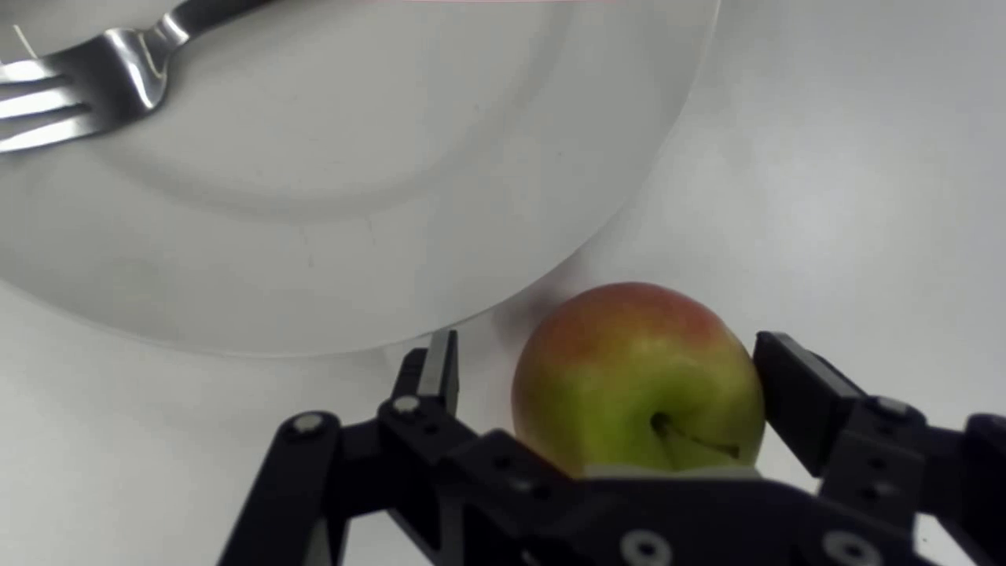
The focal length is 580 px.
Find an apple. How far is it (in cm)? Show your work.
Pixel: (636, 377)
Endpoints: (513, 380), (759, 380)
Size in pixels = 759 - 513 = 246 px
Physical size ≈ 6.6 cm
Distance from the camera = focal length × physical size / size in pixels = 580 × 6.6 / 246 = 15.6 cm
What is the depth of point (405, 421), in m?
0.113
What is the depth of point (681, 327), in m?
0.153
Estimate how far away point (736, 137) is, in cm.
20.5
